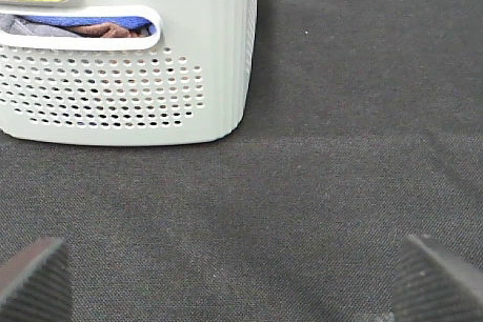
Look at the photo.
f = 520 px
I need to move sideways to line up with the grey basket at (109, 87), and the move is 9 cm left.
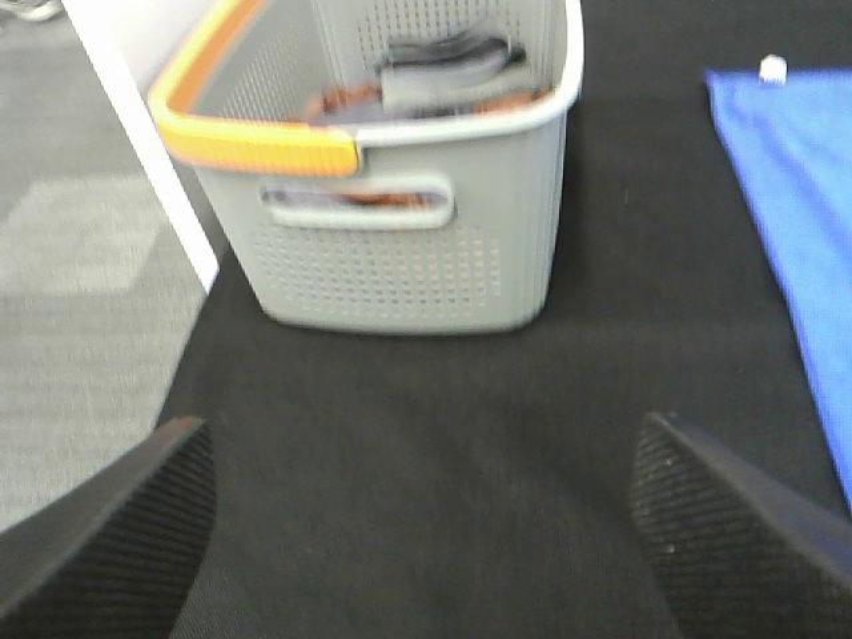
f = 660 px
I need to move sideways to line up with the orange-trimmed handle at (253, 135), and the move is 9 cm left.
